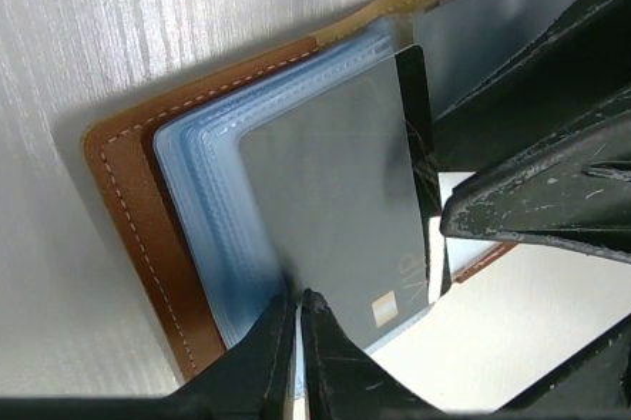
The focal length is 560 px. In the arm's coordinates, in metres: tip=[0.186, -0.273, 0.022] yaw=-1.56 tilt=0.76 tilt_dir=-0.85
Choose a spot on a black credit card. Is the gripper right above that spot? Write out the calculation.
Black credit card: at (329, 165)
Spot straight below the gripper: (275, 290)
Error right in the image ≈ 0.009 m
Error up in the image ≈ 0.038 m
Image right, in the arm's axes = (cos(yaw), sin(yaw)) = (cos(-1.56), sin(-1.56)) = (0.011, -1.000)
Image up, in the arm's axes = (-sin(yaw), cos(yaw)) = (1.000, 0.011)
Move = error right × image right + error up × image up = 0.009 × (0.011, -1.000) + 0.038 × (1.000, 0.011) = (0.038, -0.009) m
Goal = tip + move = (0.186, -0.273) + (0.038, -0.009) = (0.224, -0.282) m
Distance to move = √(0.038² + (-0.009)²) = 0.039 m
Lined up (within 0.02 m)? 0.039 ≥ 0.02, so no
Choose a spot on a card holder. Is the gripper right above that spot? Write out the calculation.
Card holder: at (117, 144)
Spot straight below the gripper: (275, 290)
Error right in the image ≈ -0.040 m
Error up in the image ≈ 0.049 m
Image right, in the arm's axes = (cos(yaw), sin(yaw)) = (cos(-1.56), sin(-1.56)) = (0.011, -1.000)
Image up, in the arm's axes = (-sin(yaw), cos(yaw)) = (1.000, 0.011)
Move = error right × image right + error up × image up = -0.040 × (0.011, -1.000) + 0.049 × (1.000, 0.011) = (0.049, 0.041) m
Goal = tip + move = (0.186, -0.273) + (0.049, 0.041) = (0.235, -0.232) m
Distance to move = √(0.049² + 0.041²) = 0.064 m
Lined up (within 0.02 m)? 0.064 ≥ 0.02, so no
